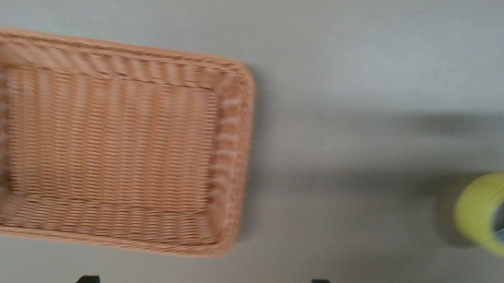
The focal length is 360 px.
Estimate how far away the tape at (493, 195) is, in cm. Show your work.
Real size ~ 10.3 cm
Edge pixels: (487, 174), (487, 249)
Apparent size = 249 - 174 = 75 px
Distance from the camera = focal length * real size / apparent size = 360 * 10.3 / 75 = 49.4 cm
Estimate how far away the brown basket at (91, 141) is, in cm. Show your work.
Real size ~ 24.4 cm
Edge pixels: (83, 242), (106, 41)
Apparent size = sqrt((106 - 83)**2 + (242 - 41)**2) = 202 px
Distance from the camera = focal length * real size / apparent size = 360 * 24.4 / 202 = 43.5 cm
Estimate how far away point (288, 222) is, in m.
0.52
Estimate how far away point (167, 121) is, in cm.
47.3
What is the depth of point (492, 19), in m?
0.47
